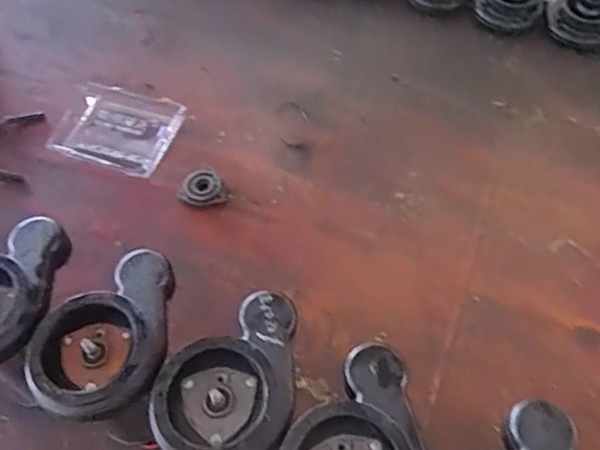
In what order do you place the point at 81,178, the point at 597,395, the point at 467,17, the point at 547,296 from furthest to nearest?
the point at 467,17 > the point at 81,178 > the point at 547,296 > the point at 597,395

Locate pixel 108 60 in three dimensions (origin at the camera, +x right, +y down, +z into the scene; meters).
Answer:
(-0.334, -0.288, 1.007)

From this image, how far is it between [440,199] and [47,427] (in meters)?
0.592

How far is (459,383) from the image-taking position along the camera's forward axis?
27.37 inches

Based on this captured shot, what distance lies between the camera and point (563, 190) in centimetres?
85.0

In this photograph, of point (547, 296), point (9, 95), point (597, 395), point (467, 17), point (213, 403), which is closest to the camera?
point (213, 403)

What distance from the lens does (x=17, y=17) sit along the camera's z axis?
42.54 inches

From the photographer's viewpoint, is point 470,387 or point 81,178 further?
point 81,178

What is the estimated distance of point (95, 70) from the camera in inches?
39.51

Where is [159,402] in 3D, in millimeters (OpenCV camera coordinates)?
(-120, 152, 492)

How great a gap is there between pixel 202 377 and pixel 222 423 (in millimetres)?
45

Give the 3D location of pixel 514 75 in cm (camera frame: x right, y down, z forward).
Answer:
(36.6, -25.6, 99.0)

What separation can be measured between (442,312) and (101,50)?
0.738 meters

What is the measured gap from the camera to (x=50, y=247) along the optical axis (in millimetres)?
603

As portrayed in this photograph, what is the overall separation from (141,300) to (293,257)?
27.8cm

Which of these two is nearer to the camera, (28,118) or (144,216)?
(144,216)

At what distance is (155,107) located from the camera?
93.9 cm

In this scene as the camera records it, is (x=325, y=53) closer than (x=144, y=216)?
No

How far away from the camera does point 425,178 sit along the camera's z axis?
2.805 feet

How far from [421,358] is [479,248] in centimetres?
18.2

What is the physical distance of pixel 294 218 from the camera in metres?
0.830

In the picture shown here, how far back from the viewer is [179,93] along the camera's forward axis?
950mm

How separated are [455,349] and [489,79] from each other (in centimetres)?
49.2
